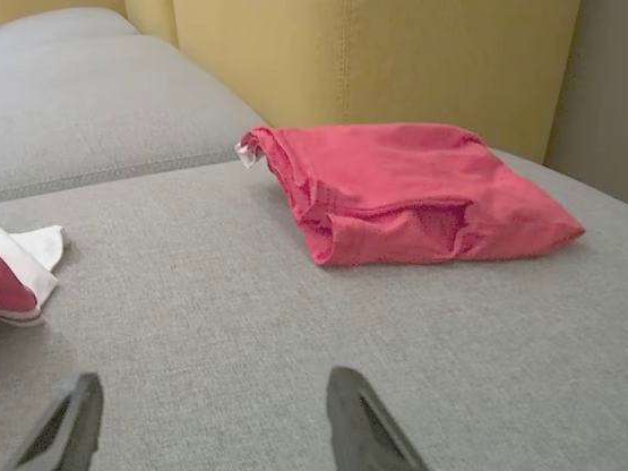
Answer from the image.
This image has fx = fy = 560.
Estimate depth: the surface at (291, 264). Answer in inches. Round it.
12
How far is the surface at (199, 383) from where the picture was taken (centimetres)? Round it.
23
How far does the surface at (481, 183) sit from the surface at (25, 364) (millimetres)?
261
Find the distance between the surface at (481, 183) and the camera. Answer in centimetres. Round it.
34
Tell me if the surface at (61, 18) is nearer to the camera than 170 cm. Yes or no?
no
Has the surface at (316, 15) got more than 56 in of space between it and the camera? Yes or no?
no
